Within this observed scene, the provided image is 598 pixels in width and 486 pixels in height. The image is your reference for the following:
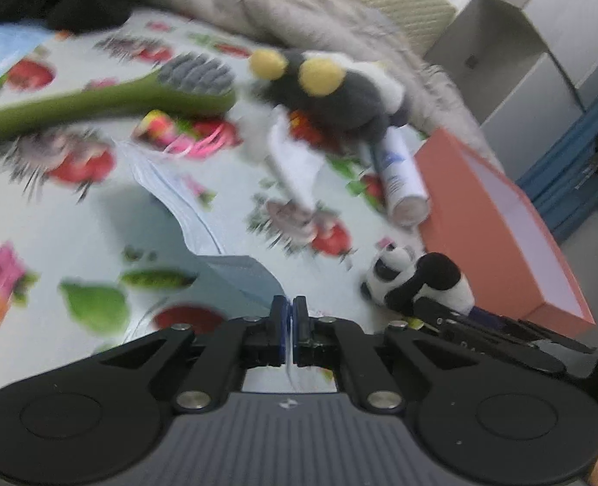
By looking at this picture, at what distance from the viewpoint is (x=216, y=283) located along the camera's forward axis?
237 mm

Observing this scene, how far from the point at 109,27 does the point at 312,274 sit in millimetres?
496

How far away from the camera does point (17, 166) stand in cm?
18.6

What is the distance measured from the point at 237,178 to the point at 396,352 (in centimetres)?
27.4

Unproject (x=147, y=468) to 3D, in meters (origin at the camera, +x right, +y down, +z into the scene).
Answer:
(-0.024, 0.036, 0.038)

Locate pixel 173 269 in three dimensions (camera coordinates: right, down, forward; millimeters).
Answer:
(-91, 20, 224)

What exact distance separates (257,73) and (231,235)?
0.276m

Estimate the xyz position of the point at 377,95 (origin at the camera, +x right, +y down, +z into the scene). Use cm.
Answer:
(11.6, -21.4, 42.8)

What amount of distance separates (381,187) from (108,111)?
38.9 cm

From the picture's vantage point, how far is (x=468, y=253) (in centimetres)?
36.7

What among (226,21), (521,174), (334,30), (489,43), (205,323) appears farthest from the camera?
(521,174)

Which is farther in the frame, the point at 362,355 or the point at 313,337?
the point at 313,337

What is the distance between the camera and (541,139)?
1.814m

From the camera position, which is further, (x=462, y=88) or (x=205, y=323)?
(x=462, y=88)

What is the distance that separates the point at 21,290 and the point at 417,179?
463 millimetres

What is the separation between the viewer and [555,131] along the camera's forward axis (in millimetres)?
1753

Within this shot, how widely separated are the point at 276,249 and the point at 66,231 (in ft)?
0.586

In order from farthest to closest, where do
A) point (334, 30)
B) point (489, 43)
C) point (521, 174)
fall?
point (521, 174), point (489, 43), point (334, 30)

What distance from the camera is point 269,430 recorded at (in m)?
0.052

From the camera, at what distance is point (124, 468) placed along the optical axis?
0.120 feet

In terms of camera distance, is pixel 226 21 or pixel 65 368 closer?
pixel 65 368

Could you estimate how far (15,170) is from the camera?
18.4cm

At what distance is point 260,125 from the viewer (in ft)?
1.340
